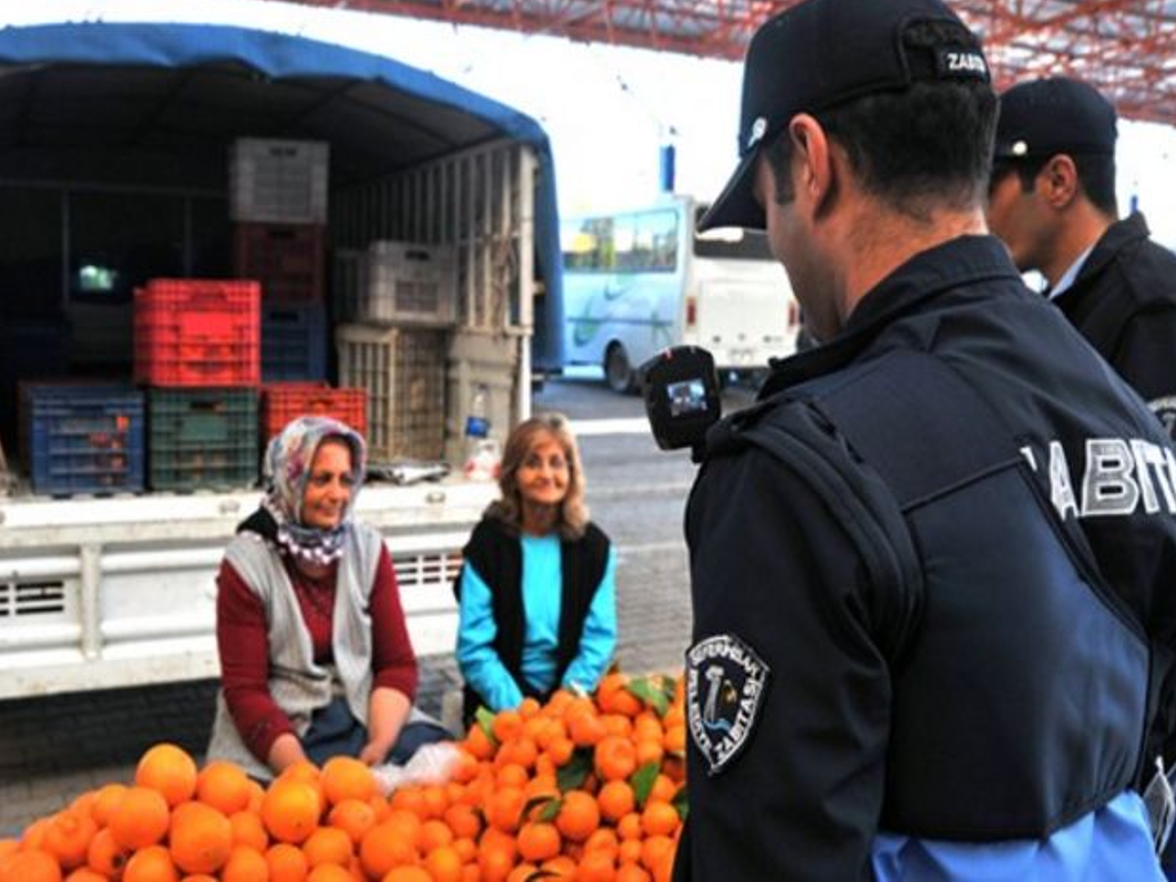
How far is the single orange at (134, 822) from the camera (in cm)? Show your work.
Edges: (138, 786), (138, 850)
True span: about 11.9 cm
Span in the image = 850 - 786 = 64 px
Focal length: about 1230 px
Depth = focal length * true span / span in the image = 1230 * 11.9 / 64 = 228.7 cm
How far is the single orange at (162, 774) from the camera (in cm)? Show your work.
Edges: (138, 761), (194, 794)
True span: about 12.9 cm
Span in the image = sqrt((194 - 138)^2 + (794 - 761)^2) = 65 px
Depth = focal length * true span / span in the image = 1230 * 12.9 / 65 = 244.1 cm
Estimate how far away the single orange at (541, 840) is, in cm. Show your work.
Edges: (516, 842), (561, 842)
True span: about 9.2 cm
Span in the image = 561 - 516 = 45 px
Depth = focal length * true span / span in the image = 1230 * 9.2 / 45 = 251.5 cm
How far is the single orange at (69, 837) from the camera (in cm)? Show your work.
Edges: (84, 810), (63, 871)
True span: about 12.5 cm
Span in the image = sqrt((84 - 63)^2 + (871 - 810)^2) = 65 px
Depth = focal length * true span / span in the image = 1230 * 12.5 / 65 = 236.5 cm
